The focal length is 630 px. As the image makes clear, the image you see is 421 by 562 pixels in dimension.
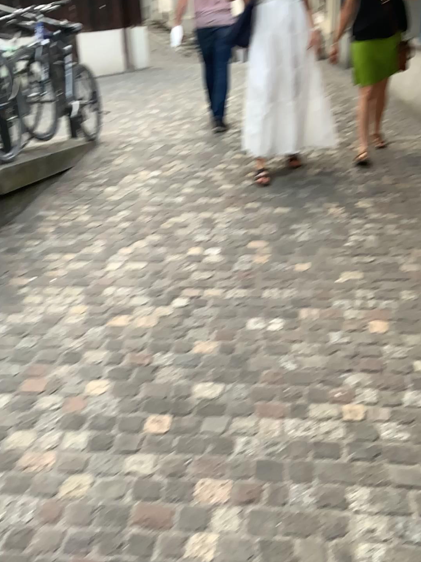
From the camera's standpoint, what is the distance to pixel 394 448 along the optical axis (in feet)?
6.48

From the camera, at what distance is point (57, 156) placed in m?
4.86

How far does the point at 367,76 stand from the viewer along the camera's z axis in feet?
15.6

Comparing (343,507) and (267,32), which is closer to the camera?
(343,507)

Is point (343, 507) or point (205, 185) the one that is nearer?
point (343, 507)

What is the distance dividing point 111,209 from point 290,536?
289 centimetres

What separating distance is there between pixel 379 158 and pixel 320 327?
2.59 m

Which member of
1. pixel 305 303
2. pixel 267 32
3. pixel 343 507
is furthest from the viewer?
pixel 267 32

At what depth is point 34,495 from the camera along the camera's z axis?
1.87 metres

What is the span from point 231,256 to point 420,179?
1792mm

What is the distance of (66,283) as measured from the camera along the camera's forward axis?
3.20 meters

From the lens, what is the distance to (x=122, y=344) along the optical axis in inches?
104

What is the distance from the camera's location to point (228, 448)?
203 cm

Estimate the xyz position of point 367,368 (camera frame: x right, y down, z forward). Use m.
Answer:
(0.60, 0.33, 2.38)

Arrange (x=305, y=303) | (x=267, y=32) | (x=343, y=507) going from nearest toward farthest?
1. (x=343, y=507)
2. (x=305, y=303)
3. (x=267, y=32)

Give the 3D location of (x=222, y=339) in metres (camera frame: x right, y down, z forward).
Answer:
(0.05, 0.24, 2.63)

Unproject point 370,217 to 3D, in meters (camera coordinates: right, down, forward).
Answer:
(0.97, -0.38, 3.80)

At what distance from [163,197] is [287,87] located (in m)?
1.18

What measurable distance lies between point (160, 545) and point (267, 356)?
974 mm

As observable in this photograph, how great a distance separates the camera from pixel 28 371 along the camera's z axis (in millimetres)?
2484

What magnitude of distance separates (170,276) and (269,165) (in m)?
1.79

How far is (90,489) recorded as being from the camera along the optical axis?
1888 mm
